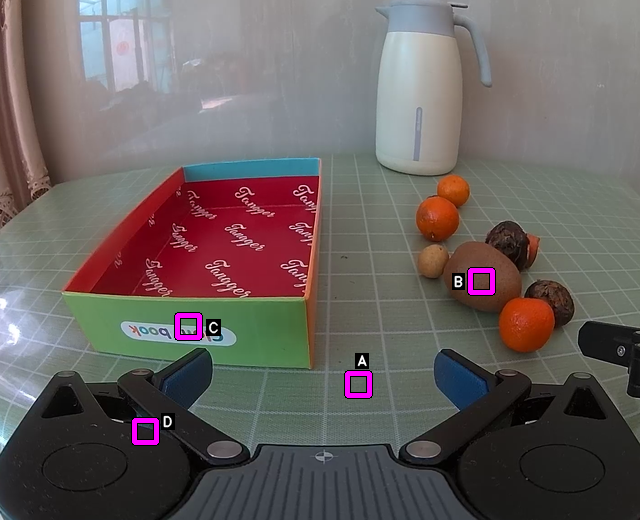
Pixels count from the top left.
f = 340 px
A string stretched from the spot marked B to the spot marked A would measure 110 mm.
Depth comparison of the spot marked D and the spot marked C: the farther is the spot marked C.
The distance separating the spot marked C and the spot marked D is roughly 129 mm.
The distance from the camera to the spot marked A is 192 mm.
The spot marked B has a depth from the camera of 216 mm.
